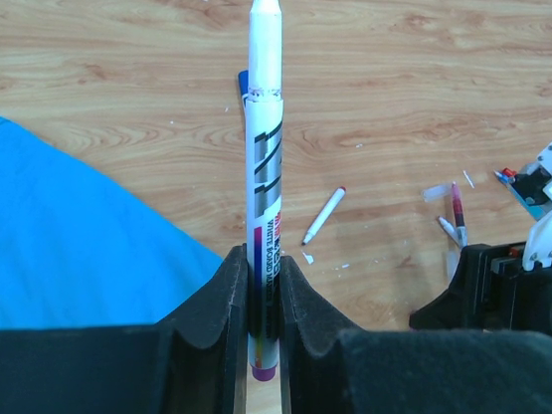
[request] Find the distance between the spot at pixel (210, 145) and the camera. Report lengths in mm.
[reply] 423
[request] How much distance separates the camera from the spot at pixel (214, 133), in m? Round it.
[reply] 0.43
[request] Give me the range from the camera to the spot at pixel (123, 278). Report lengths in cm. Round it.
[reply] 33
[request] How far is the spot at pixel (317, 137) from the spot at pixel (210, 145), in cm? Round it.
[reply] 13
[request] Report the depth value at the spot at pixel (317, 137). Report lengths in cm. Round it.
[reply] 46
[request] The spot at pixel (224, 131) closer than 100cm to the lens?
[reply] yes
